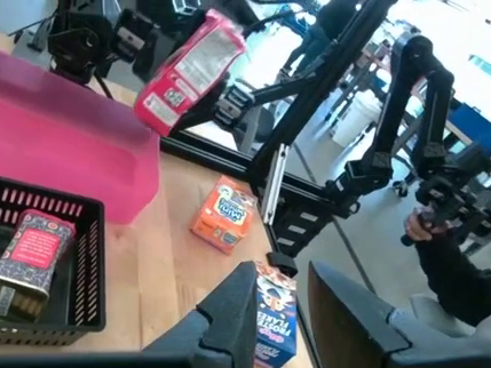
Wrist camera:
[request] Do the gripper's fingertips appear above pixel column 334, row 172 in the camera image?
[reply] no
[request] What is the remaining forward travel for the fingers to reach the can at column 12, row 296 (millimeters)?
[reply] around 143 mm
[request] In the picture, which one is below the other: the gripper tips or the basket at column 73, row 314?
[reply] the basket at column 73, row 314
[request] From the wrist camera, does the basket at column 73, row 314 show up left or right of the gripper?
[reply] left
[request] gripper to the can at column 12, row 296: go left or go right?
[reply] left
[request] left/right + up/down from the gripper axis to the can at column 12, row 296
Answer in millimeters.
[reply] left 189 mm and down 103 mm
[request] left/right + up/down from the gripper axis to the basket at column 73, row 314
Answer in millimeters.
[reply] left 169 mm and down 151 mm
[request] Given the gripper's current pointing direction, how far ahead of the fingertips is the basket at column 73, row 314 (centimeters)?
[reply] around 18.8 cm
